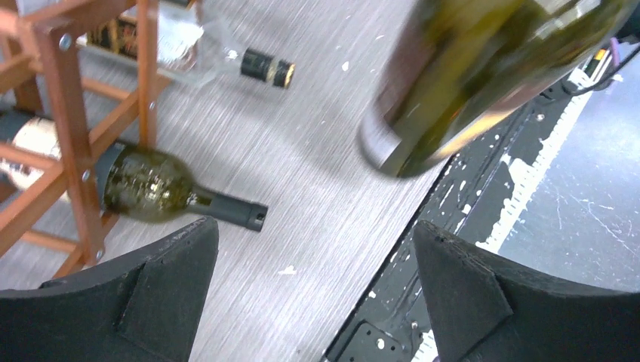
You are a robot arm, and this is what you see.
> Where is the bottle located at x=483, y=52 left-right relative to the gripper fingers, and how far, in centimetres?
right 7.6
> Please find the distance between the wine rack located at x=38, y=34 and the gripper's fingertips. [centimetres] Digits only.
17.9
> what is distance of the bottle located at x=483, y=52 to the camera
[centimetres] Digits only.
14.6
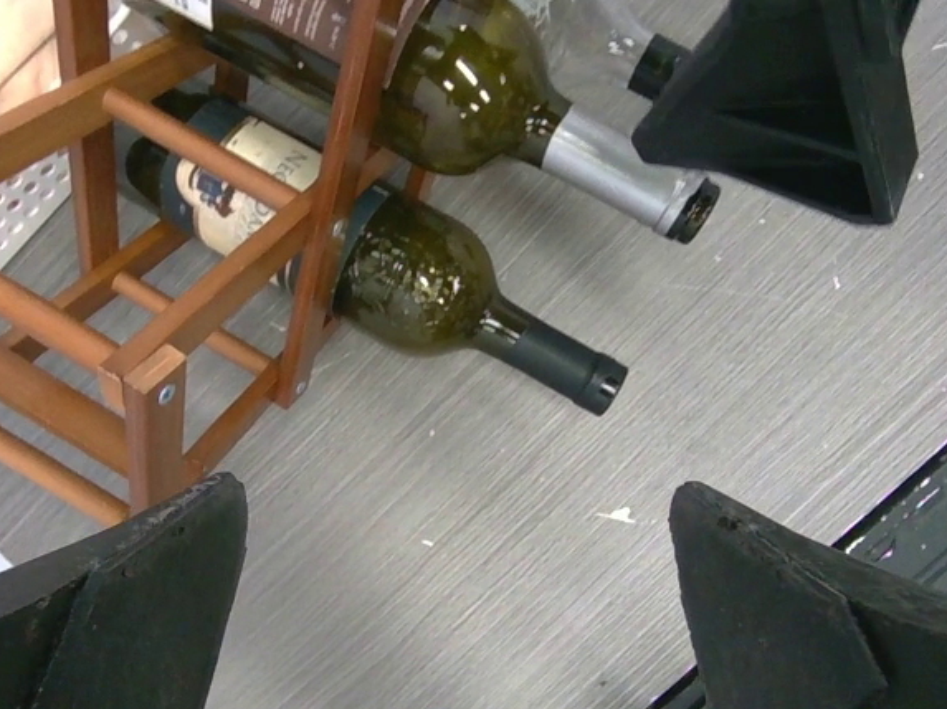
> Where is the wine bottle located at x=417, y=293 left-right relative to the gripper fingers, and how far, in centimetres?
left 2.1
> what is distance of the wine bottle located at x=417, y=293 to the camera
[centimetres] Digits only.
34.2
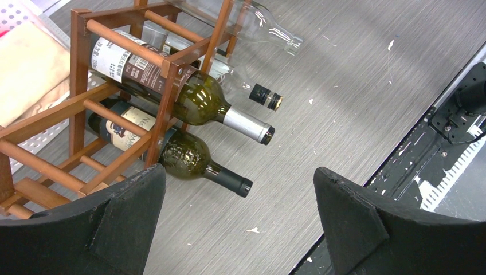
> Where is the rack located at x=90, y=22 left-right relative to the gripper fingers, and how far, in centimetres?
left 16.5
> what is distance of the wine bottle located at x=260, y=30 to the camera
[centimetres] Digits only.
37.8
